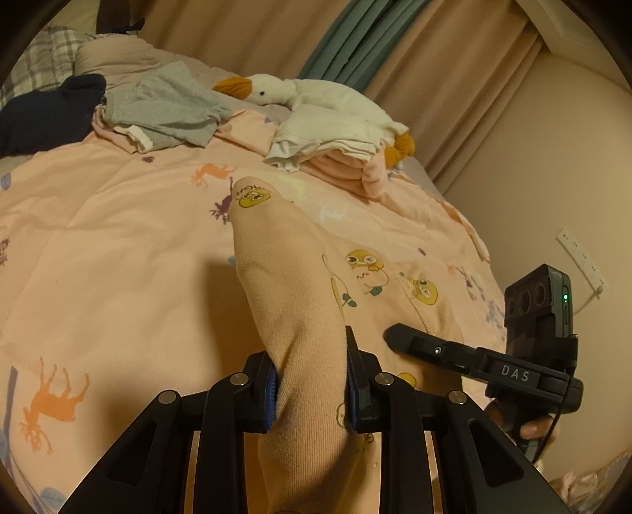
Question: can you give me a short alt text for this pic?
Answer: A gripper lifts a peach piece of clothing with yellow cartoon prints over a messy bed.

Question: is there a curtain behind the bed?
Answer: yes, there is

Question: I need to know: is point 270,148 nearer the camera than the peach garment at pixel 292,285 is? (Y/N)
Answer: N.

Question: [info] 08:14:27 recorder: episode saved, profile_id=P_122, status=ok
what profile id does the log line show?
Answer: The profile id in the log is P_122.

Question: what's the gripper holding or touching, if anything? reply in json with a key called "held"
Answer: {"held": "peach fabric with yellow cartoon prints"}

